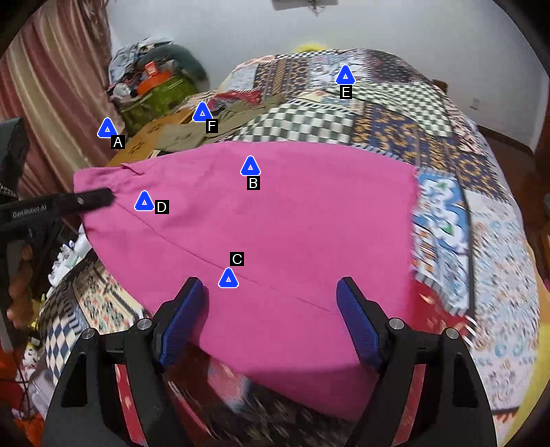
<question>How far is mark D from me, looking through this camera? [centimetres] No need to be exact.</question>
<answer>about 17 cm</answer>
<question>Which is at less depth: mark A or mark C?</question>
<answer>mark C</answer>
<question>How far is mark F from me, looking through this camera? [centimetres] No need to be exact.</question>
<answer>about 57 cm</answer>
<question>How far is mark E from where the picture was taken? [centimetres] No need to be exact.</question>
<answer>about 45 cm</answer>
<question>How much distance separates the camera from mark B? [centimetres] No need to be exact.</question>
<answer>about 19 cm</answer>
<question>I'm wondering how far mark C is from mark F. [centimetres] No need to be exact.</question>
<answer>about 63 cm</answer>
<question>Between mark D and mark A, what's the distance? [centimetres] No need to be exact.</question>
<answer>about 189 cm</answer>
